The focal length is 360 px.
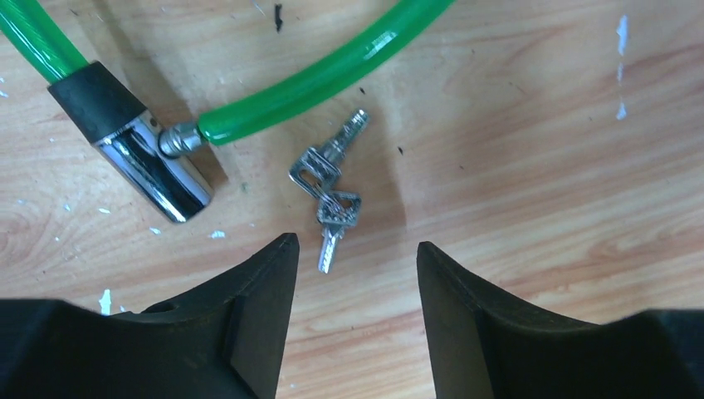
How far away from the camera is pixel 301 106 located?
0.388ft

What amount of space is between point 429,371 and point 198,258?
0.141 m

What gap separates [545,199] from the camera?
0.562 ft

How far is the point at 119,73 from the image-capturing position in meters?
0.131

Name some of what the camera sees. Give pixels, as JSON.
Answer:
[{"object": "green cable lock", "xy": [332, 71]}]

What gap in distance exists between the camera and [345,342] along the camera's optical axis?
189 mm

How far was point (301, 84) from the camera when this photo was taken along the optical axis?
0.115 metres

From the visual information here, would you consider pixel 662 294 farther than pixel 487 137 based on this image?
Yes

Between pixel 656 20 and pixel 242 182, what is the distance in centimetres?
18.5

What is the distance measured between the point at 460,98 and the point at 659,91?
0.093 m

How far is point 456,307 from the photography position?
0.087 m

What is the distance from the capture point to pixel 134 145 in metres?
0.118

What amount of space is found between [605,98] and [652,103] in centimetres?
2.4

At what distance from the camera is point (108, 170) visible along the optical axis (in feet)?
0.471

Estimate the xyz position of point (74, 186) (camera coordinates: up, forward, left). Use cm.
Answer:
(0.7, 14.4, 11.6)

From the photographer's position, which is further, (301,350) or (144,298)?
(301,350)

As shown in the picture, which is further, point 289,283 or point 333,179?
point 333,179

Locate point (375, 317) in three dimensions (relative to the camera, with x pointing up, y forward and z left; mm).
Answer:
(-59, 185, -9)
